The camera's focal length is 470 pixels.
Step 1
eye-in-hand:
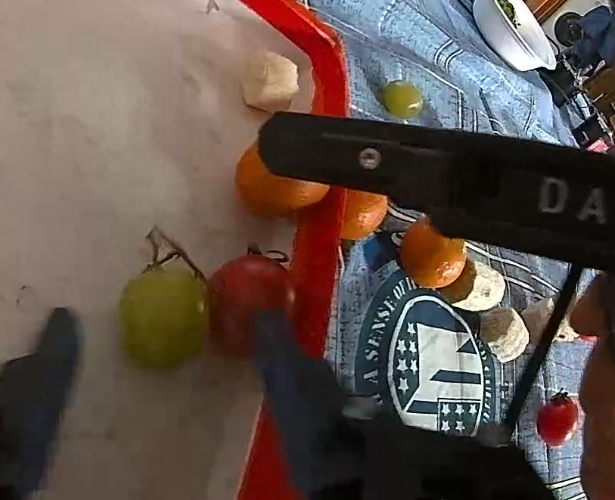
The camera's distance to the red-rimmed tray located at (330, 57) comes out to 23.4 cm.
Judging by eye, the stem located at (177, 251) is 15.0 cm from the camera.
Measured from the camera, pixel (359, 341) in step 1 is 19.9 cm away.
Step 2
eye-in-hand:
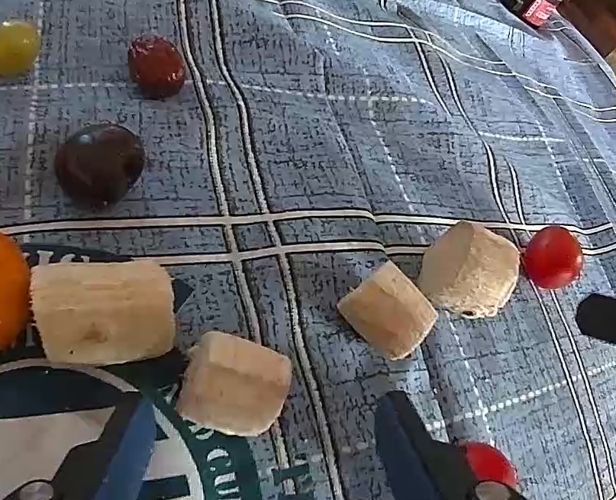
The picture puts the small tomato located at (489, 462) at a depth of 13.3 cm.
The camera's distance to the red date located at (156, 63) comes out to 17.0 cm.
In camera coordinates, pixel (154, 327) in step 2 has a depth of 11.4 cm.
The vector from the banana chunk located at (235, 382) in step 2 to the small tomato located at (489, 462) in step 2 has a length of 8.7 cm.
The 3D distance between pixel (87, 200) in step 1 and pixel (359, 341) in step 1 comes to 12.5 cm.
